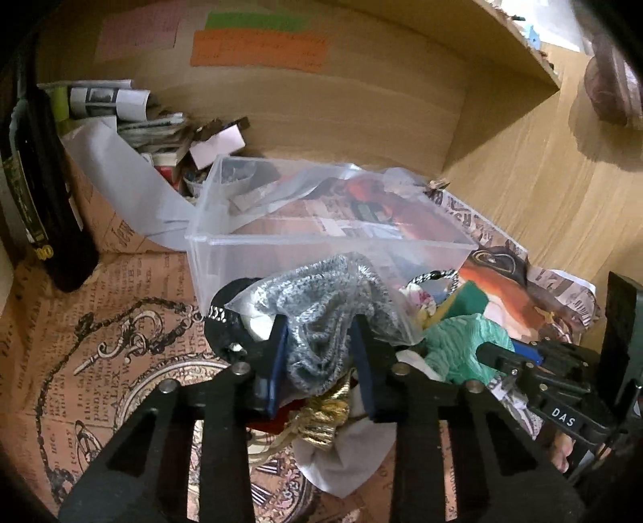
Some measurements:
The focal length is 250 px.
**Question:** Work out how far the white cloth at (x=342, y=462) is from the camera's viewpoint.
**Answer:** 9 centimetres

**Question:** Work out how far the surface at (x=242, y=444) is from the camera's viewpoint.
**Answer:** 5 centimetres

**Question:** Work out how far the gold pouch at (x=325, y=414) is from the camera's viewpoint.
**Answer:** 9 centimetres

**Question:** Work out how far the surface at (x=405, y=282) is from the camera's viewpoint.
**Answer:** 22 centimetres

**Question:** Work out how far the surface at (x=140, y=163) is from the camera's viewpoint.
**Answer:** 21 centimetres

